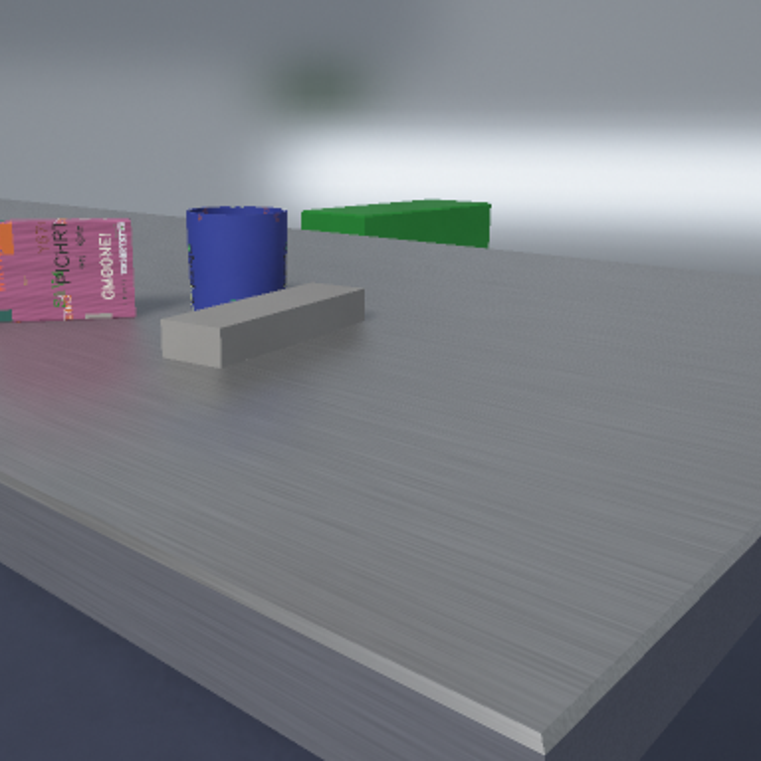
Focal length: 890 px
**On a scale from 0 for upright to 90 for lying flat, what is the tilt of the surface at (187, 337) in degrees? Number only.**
0

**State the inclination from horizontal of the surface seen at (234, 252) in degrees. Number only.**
89

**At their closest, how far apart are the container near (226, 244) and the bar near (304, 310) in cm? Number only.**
1.4

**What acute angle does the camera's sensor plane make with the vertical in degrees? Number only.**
16

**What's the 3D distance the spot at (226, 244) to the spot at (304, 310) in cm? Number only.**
6.8

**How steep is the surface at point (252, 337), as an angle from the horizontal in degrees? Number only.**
90

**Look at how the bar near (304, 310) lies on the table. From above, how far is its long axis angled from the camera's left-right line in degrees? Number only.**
61

